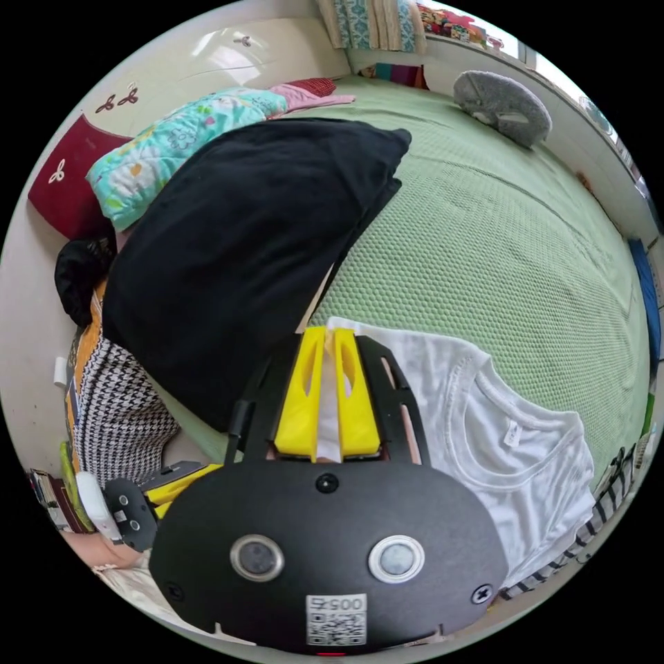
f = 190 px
what's the gap in depth from the point at (x=252, y=203) to the point at (x=409, y=187)
[centimeters]
Answer: 9.1 cm
How far back from the point at (x=202, y=261) is the point at (x=354, y=318) along the optical axis in centimeters?
Answer: 6.1 cm
What is the distance between the camera and the point at (x=238, y=281) in centimeters?
Answer: 14.8 cm
Determine the distance from the point at (x=409, y=187) to the point at (x=311, y=188). [centimeters]
Answer: 18.9 cm
Which of the two, the point at (x=311, y=188) or the point at (x=408, y=229), is further from the camera?
Answer: The point at (x=408, y=229)
Estimate the distance that separates the point at (x=354, y=318) and the point at (x=238, y=281). [centimeters]
Answer: 12.0 cm
